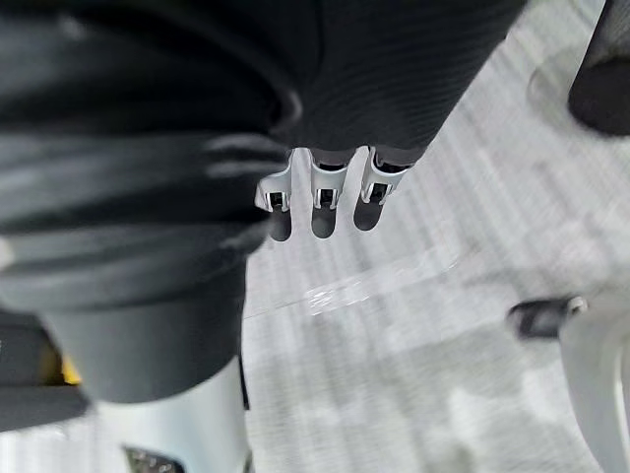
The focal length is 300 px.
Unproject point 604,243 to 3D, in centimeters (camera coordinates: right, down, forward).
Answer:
(50.3, -0.9, 49.6)

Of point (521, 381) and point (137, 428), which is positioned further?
point (521, 381)

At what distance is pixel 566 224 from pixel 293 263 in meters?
0.510

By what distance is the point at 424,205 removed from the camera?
0.603 m

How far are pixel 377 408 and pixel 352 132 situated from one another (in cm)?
55.6

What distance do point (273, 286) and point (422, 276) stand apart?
1.017ft

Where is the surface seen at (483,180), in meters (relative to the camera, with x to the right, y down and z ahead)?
(0.348, -0.134, 0.585)

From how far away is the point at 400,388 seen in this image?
0.523 m

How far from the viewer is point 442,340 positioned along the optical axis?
526mm

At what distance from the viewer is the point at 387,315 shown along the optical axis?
563 millimetres

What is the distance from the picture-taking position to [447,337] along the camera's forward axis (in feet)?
1.722

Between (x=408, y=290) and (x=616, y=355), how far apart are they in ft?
1.191

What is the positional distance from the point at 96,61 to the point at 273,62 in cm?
2.5

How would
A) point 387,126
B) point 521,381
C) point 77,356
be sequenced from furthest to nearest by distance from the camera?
point 521,381 > point 387,126 > point 77,356

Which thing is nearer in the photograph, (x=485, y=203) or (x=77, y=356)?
(x=77, y=356)

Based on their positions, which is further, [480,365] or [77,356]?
[480,365]

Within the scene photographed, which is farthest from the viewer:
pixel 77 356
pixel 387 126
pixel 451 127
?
pixel 451 127

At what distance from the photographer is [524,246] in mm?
533

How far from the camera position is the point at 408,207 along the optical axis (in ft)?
2.010

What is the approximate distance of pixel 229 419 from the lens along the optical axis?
0.072 metres

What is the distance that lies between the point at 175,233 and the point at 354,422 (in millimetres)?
581

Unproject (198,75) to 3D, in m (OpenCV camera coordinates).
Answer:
(-0.016, -0.025, 0.043)

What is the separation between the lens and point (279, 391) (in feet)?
1.934
